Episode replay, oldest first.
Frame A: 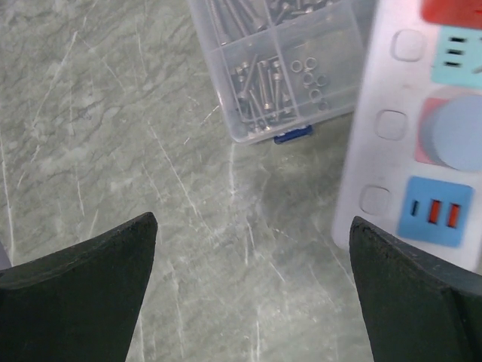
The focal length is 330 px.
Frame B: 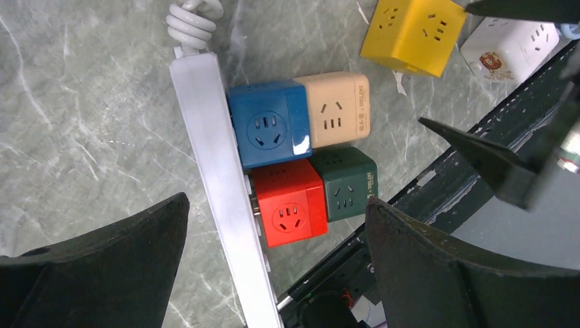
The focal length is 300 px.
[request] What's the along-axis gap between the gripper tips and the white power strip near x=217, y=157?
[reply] approx. 5.6 centimetres
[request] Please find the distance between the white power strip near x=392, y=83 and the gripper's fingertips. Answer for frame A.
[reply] approx. 10.4 centimetres
